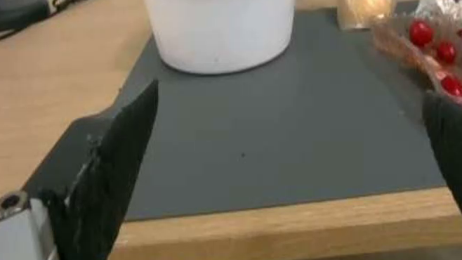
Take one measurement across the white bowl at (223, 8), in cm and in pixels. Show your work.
Physical span ≈ 18.0 cm
Opposite edges: (149, 17), (294, 1)
Apparent span = sqrt((294 - 149)^2 + (17 - 1)^2) = 146 px
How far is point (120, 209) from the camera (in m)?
0.100
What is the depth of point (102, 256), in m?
0.090
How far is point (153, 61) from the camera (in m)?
0.472
